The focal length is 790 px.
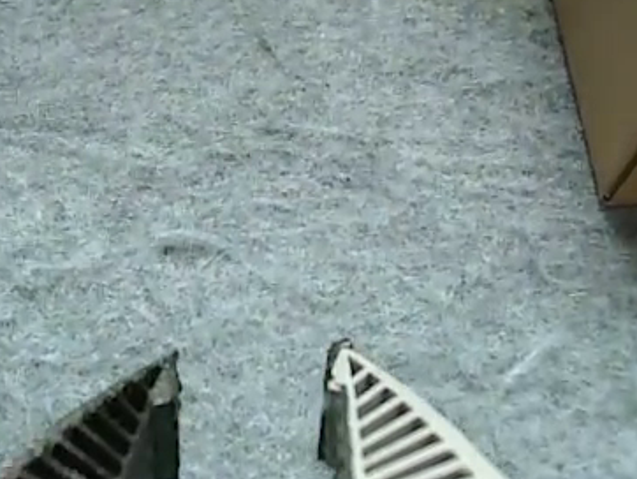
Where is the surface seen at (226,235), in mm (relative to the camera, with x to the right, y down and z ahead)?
(-23, -1, 199)

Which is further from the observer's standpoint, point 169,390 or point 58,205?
point 58,205

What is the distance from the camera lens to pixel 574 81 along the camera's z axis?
0.713 ft

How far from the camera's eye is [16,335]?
18.5cm

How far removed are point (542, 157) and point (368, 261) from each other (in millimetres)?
53

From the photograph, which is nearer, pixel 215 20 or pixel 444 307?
pixel 444 307

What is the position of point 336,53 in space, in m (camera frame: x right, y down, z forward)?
(0.005, -0.052, 0.227)

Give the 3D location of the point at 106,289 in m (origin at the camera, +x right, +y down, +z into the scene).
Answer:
(-0.052, 0.012, 0.191)

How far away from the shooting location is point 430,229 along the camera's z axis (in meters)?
0.200

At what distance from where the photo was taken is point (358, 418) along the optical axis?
111mm

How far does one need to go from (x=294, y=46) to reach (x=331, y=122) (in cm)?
2.9

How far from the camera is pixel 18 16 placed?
0.236 m

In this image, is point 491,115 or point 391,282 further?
point 491,115

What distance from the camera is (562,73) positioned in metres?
0.223

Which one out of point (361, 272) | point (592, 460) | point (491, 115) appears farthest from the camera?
point (491, 115)

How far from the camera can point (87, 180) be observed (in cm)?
20.7

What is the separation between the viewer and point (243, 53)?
22.8 centimetres

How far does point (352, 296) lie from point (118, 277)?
5.8cm

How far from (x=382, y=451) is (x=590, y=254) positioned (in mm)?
110

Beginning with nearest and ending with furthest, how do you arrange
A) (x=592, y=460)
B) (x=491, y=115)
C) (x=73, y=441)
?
(x=73, y=441) → (x=592, y=460) → (x=491, y=115)

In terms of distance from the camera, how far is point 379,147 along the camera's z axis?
8.34 inches

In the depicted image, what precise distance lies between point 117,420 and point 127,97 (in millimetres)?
129

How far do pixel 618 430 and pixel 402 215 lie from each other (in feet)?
0.222
